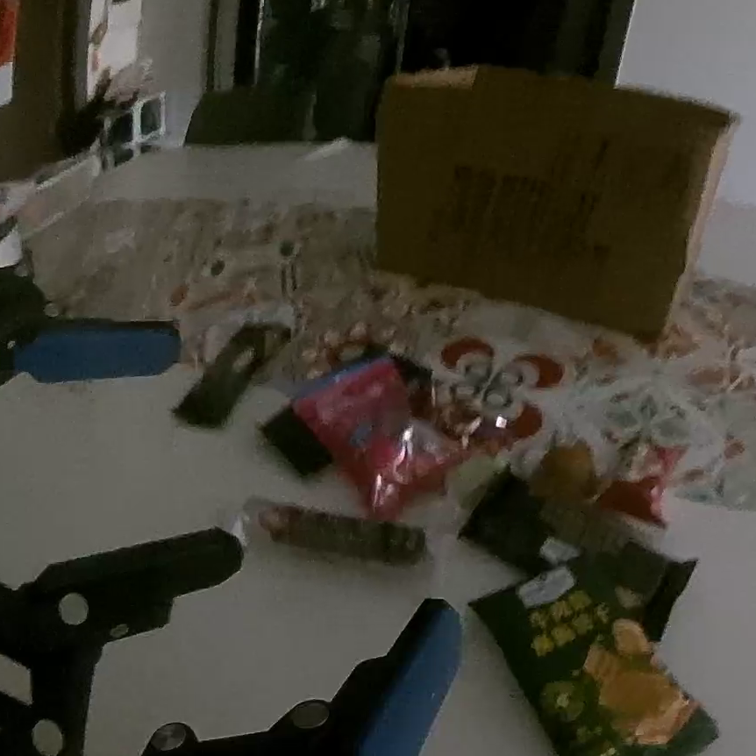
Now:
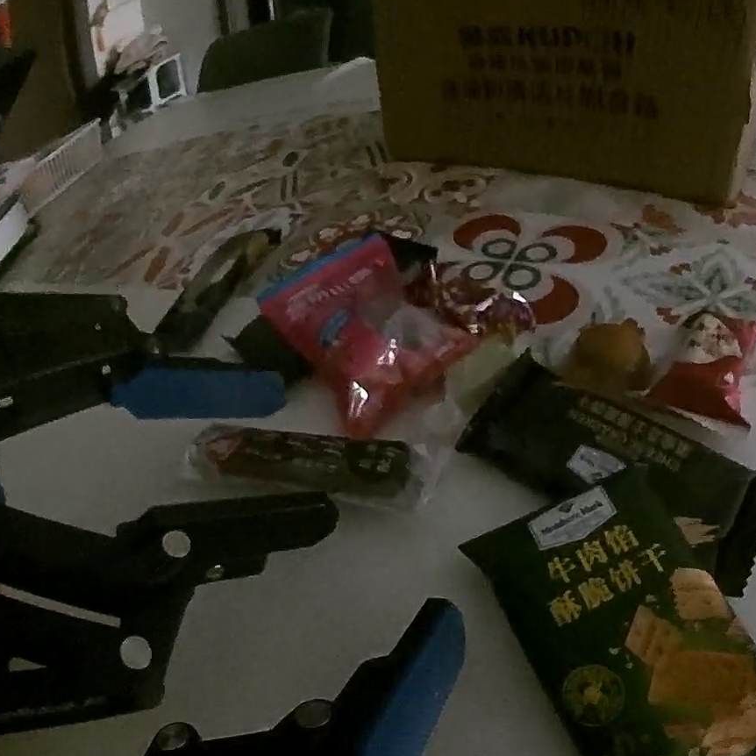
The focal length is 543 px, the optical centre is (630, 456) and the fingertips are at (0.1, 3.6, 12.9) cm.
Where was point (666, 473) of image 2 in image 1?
[608, 557]
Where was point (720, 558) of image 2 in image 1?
[645, 616]
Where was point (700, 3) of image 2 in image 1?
[653, 173]
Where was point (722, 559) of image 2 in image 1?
[647, 617]
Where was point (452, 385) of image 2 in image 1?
[452, 486]
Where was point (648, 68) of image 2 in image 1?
[606, 224]
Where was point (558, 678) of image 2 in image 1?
[538, 690]
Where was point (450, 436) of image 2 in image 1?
[453, 525]
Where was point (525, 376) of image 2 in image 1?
[507, 484]
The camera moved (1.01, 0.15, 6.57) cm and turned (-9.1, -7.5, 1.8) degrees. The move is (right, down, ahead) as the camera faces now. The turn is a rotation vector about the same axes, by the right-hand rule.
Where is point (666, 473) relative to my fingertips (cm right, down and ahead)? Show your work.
Same point in image 1: (608, 557)
Lens distortion: small
Corrected for the turn = (608, 557) rotated by (9.1, 7.5, -1.8) degrees = (681, 469)
Parallax in x = 681 − 666 = 15 px
Pixels from centre = 681 − 630 = 51 px
Depth = (focal length × move right − pixels from centre × move ahead) ÷ parallax = (543 × 1.01 − 51 × 6.57) ÷ 15 = (548.43 − 335.07) ÷ 15 = 213.36 ÷ 15 = 14.2 cm
Right of the camera = (x − centre x) × depth ÷ focal length = (666 − 630) × 14.2 ÷ 543 = 0.9 cm
Down from the camera = (y − centre y) × depth ÷ focal length = (473 − 456) × 14.2 ÷ 543 = 0.4 cm
Offset = (right, down, depth) − fingertips = (0.9, 0.4, 14.2) − (0.1, 3.6, 12.9) = (0.8, -3.2, 1.3) cm
Between the fingers? no
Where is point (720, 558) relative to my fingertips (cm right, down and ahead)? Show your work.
Same point in image 1: (645, 616)
Lens distortion: too large to triangulate
Depth ≈ 13.4 cm
Right of the camera = (x − centre x) × depth ÷ focal length = (720 − 630) × 13.4 ÷ 543 = 2.2 cm
Down from the camera = (y − centre y) × depth ÷ focal length = (558 − 456) × 13.4 ÷ 543 = 2.5 cm
Offset = (right, down, depth) − fingertips = (2.2, 2.5, 13.4) − (0.1, 3.6, 12.9) = (2.1, -1.1, 0.5) cm
Between the fingers? maybe
